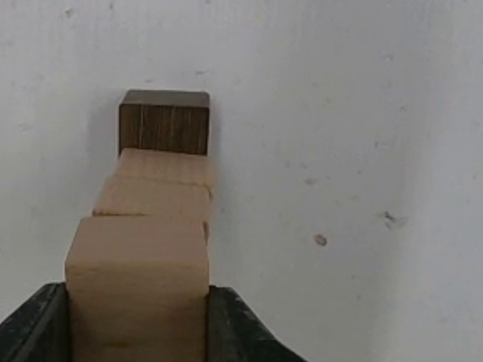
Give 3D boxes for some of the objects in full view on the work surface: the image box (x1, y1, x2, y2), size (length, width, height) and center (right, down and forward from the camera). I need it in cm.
- dark brown wooden block: [119, 90, 209, 155]; [2.8, 1.7, 3.0]; [-2.6, -2.2, 23.0] cm

